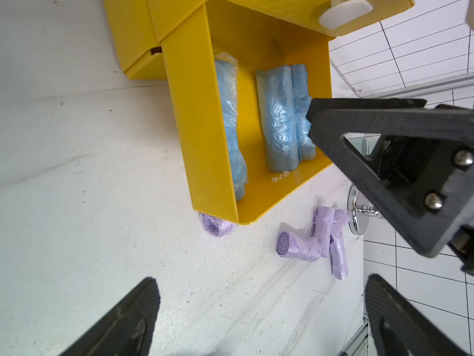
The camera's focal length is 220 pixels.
| gripper move toward the blue roll at (275, 93) | right: 1 inch; up: 1 inch; forward: 7 inches |
| fingertip advance needed to reach the lilac roll at (293, 247) | 8 inches |
